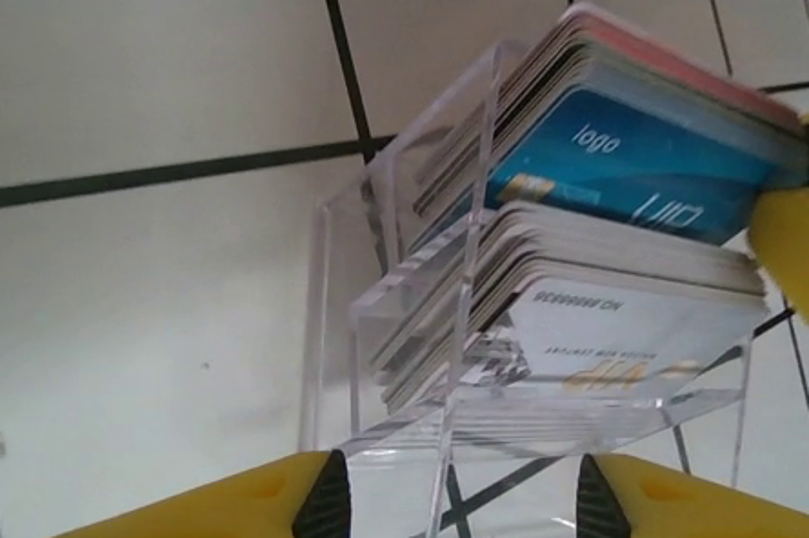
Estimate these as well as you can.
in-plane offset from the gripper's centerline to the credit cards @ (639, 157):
3.5 cm to the right; 2.0 cm up.
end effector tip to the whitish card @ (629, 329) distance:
7.3 cm.
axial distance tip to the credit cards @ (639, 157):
6.6 cm.
